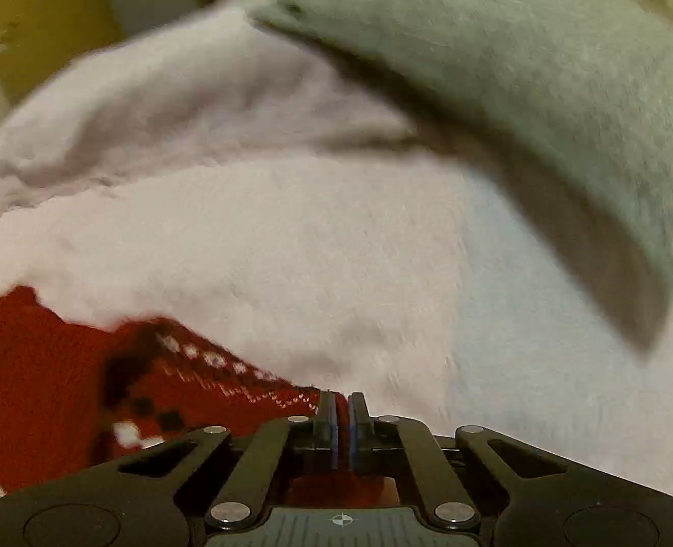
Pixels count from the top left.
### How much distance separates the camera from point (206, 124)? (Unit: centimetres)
approx. 31.3 cm

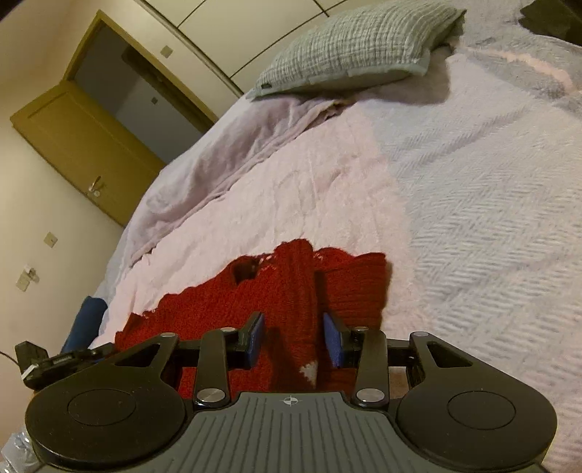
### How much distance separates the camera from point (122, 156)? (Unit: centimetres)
approx. 183.4 cm

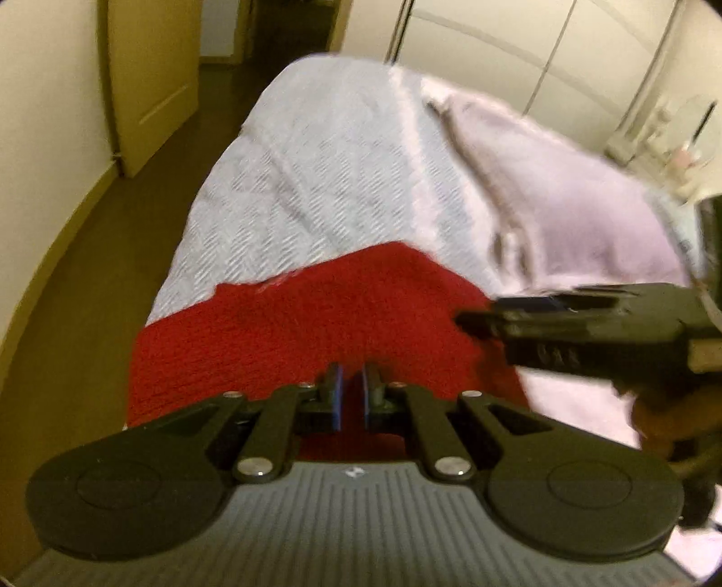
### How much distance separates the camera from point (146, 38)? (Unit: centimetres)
approx. 87.1 cm

